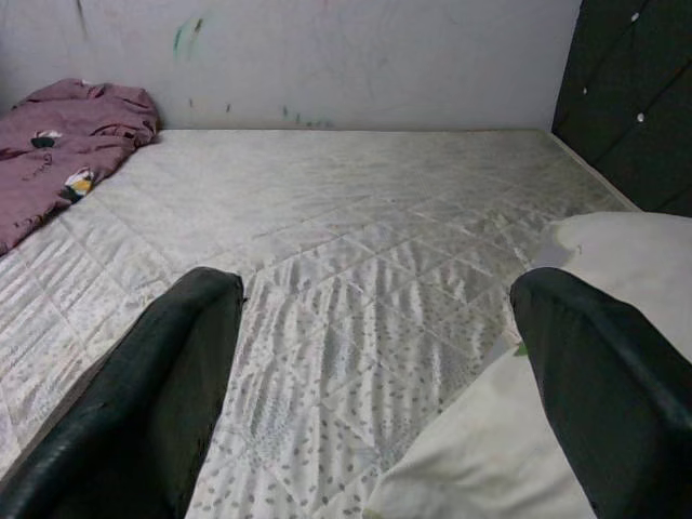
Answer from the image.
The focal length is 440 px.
The actual distance between the surface at (330, 158) and the surface at (323, 457) is close to 33.6 in.
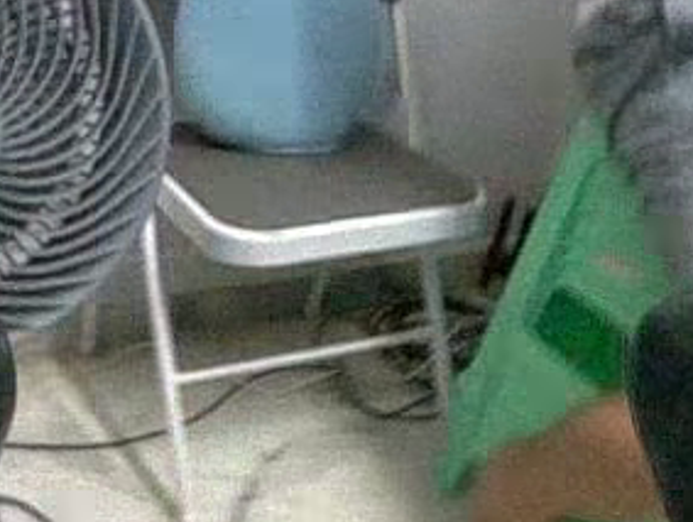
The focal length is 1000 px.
The actual distance between the surface at (674, 160) and the surface at (89, 189) is close to 20.1 in.
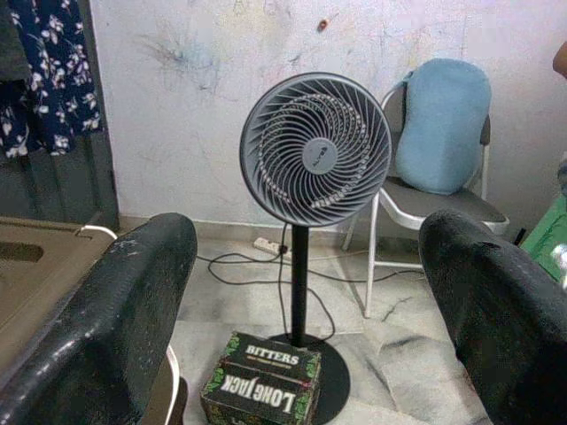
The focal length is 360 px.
The actual distance between the surface at (396, 13) and the surface at (331, 112) is close to 31.4 in.
